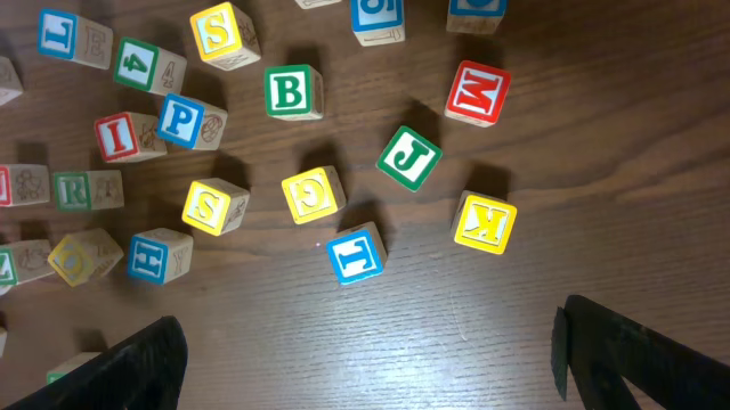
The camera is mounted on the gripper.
(1) How wide is the wooden cube at x=217, y=203, so I know how far to open the claw? Tell me briefly.
Solution: 4 cm or so.
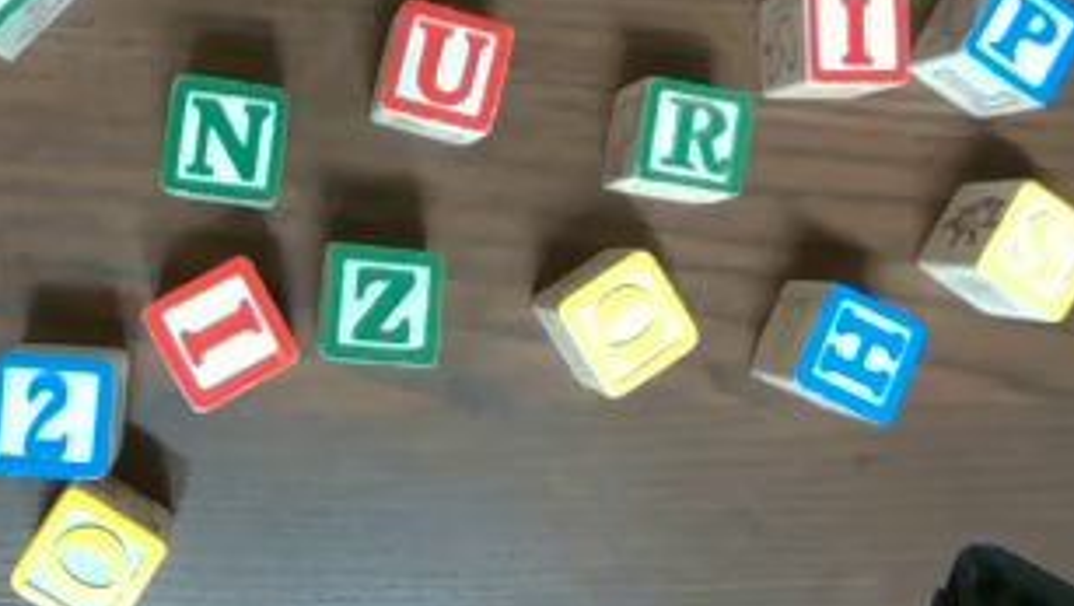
(2) How wide is the red-edged cube at x=215, y=320, so I know how far to open the claw? Tell me briefly.
Solution: 3 cm or so.
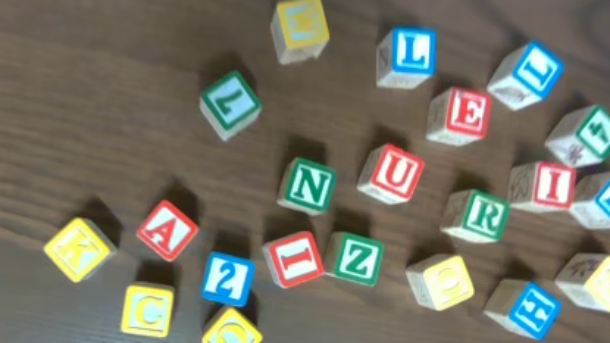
(3) How wide is the wooden block at x=80, y=248, so I know how far to open the claw? Tell me briefly.
Solution: 3 cm or so.
